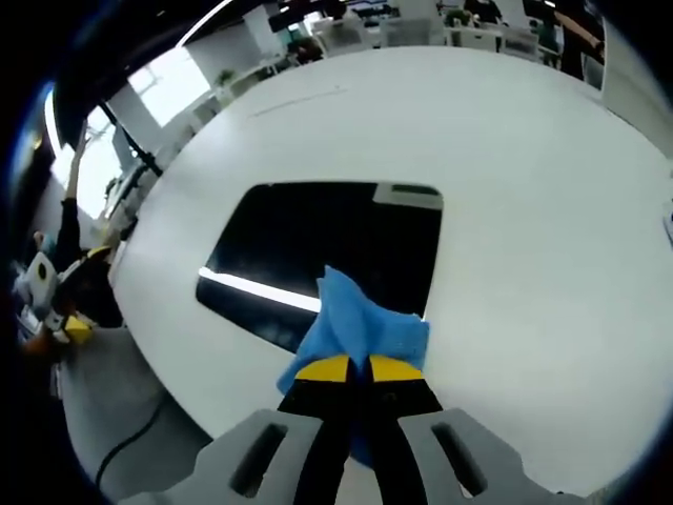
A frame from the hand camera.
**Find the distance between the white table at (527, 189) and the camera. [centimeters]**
15.3 centimeters.

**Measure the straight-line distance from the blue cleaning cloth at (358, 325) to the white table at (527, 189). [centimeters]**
19.7 centimeters.

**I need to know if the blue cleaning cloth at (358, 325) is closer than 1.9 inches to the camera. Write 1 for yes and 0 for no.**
0

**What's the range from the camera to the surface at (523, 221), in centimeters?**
14.2 centimeters.

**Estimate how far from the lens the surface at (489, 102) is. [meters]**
0.235 meters.

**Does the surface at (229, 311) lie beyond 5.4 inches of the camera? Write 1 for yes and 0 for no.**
1

